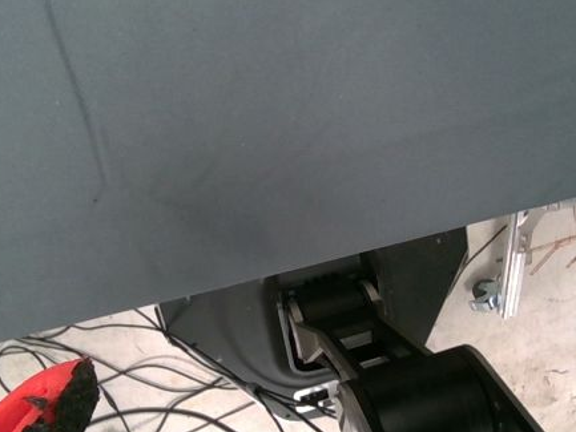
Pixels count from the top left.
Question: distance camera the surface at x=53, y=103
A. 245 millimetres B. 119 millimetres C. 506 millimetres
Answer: A

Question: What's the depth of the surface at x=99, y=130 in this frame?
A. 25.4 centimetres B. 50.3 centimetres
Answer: A

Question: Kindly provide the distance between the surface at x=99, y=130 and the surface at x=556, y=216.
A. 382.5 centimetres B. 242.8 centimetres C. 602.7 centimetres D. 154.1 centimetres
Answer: D

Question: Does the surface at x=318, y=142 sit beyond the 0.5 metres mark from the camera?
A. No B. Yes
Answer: A

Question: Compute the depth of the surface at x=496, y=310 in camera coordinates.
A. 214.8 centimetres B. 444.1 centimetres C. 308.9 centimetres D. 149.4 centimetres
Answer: D

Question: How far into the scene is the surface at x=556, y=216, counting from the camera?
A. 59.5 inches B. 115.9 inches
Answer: A

